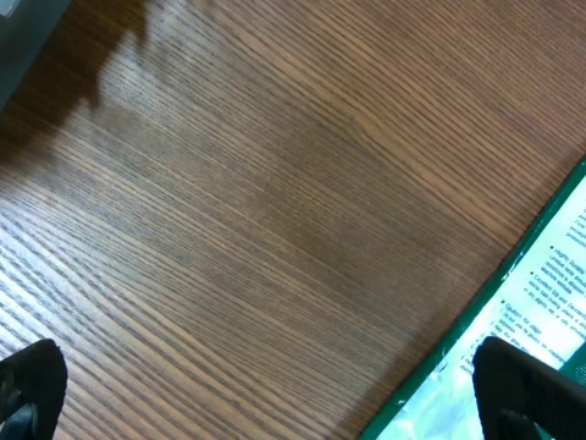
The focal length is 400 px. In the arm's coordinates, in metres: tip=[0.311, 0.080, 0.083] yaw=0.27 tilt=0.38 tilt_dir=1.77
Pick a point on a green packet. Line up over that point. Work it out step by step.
Green packet: at (568, 301)
Where the gripper would land: (265, 277)
Error right in the image ≈ 0.141 m
Error up in the image ≈ -0.008 m
Image right, in the arm's axes = (cos(yaw), sin(yaw)) = (cos(0.27), sin(0.27)) = (0.964, 0.267)
Image up, in the arm's axes = (-sin(yaw), cos(yaw)) = (-0.267, 0.964)
Move = error right · image right + error up · image up = 0.141 · (0.964, 0.267) + (-0.008) · (-0.267, 0.964) = (0.138, 0.030) m
Goal = tip + move = (0.311, 0.080) + (0.138, 0.030) = (0.449, 0.110) m
Length of the move = √(0.138² + 0.030²) = 0.141 m
Lined up to begin with (within 0.02 m)? 0.141 ≥ 0.02, so no
